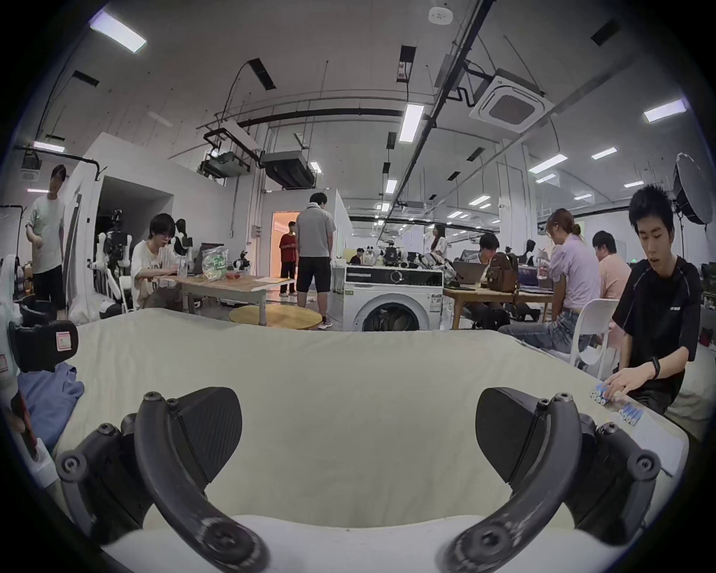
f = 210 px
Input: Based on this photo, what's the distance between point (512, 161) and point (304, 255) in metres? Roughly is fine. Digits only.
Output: 6.8
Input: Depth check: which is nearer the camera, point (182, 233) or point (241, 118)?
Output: point (182, 233)
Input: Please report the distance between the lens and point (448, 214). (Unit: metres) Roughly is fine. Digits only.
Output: 7.8
